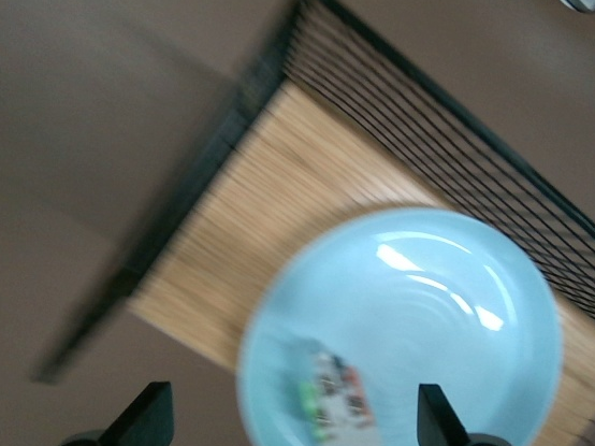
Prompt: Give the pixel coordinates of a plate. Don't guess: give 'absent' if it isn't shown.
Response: 437,299

